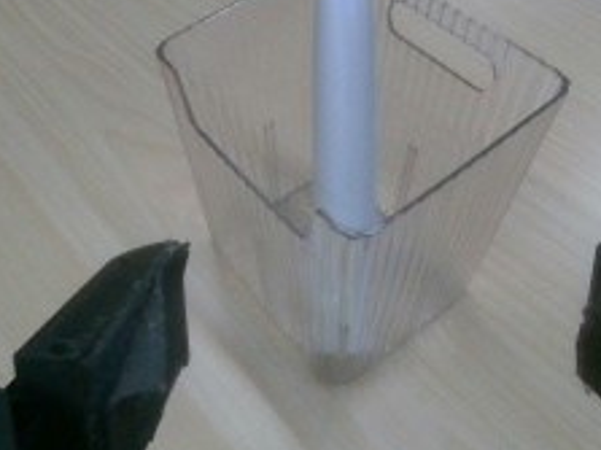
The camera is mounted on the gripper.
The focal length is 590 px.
Between point (12, 179) and point (25, 57), the more distant from the lens is point (25, 57).
From the viewpoint of this photo, point (14, 394) is 6.8 cm away.
Measured from the camera, point (591, 343) is 9.2 cm away.
Of point (246, 381) and point (49, 12), the camera is farther from point (49, 12).
The range from the camera to point (497, 154) is 17.0 cm.
The distance separating point (14, 394) and point (49, 12) is roughly 40.2 cm.
